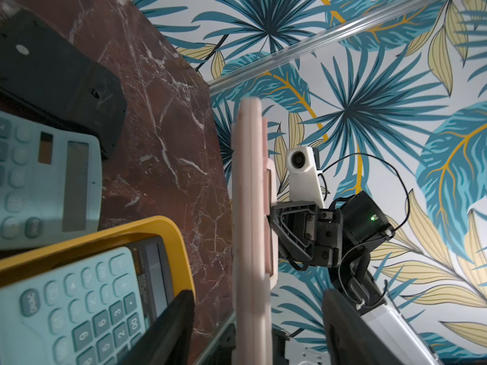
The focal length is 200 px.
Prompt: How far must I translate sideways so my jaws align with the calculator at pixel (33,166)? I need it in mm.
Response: left: 222mm

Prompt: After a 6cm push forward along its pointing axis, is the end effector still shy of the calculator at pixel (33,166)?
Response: yes

